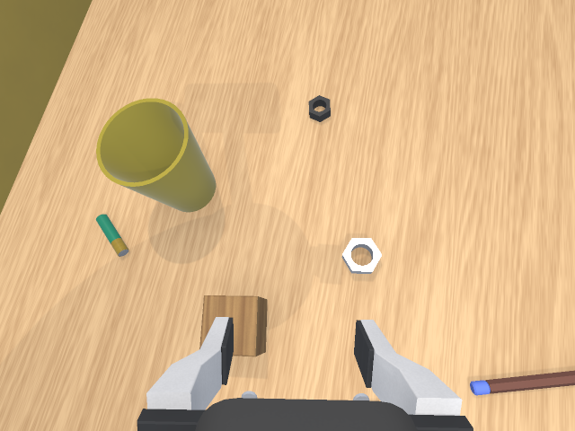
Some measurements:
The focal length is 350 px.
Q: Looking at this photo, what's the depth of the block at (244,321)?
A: approximately 23.9 cm
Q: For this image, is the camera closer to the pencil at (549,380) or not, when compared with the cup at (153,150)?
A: yes
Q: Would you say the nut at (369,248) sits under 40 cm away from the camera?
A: yes
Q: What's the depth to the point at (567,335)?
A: approximately 25.0 cm
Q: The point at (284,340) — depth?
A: approximately 27.0 cm
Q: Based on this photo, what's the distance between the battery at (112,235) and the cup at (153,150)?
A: approximately 8.7 cm
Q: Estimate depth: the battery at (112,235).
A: approximately 30.3 cm
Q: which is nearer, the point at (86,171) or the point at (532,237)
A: the point at (532,237)
